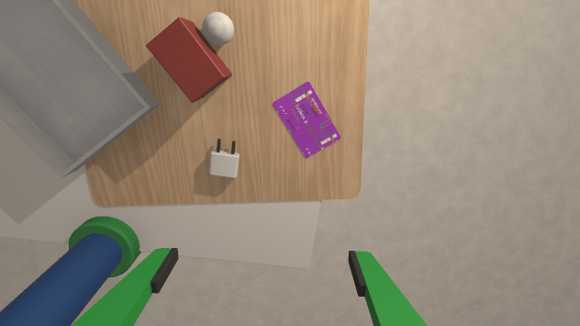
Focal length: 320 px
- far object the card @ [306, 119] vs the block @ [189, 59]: the card
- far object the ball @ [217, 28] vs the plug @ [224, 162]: the plug
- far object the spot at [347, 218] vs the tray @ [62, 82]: the spot at [347, 218]
